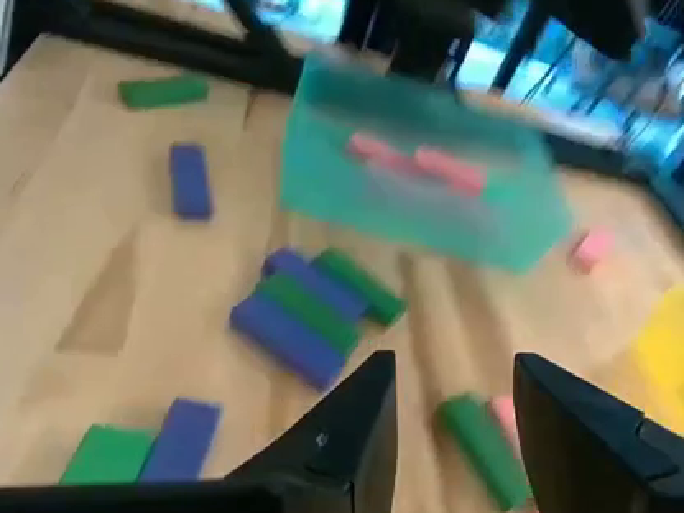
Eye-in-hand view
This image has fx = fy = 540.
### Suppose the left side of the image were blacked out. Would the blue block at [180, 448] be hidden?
Yes

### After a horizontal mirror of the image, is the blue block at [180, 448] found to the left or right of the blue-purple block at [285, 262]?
Right

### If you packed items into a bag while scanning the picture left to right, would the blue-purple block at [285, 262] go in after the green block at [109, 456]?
Yes

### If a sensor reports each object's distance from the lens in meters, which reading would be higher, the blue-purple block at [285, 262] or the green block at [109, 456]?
The blue-purple block

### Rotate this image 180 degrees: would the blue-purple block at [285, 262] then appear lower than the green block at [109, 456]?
Yes

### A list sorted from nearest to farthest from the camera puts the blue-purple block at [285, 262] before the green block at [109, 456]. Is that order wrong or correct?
Wrong

